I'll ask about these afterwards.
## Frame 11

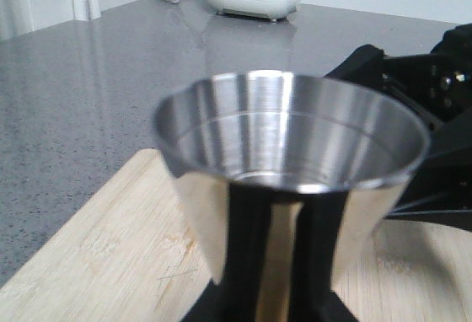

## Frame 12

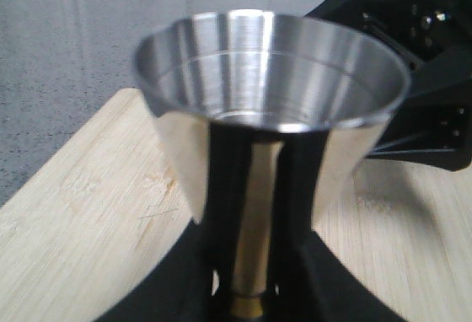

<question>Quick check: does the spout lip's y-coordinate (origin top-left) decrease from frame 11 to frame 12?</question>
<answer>yes</answer>
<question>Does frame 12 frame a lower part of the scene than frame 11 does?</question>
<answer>yes</answer>
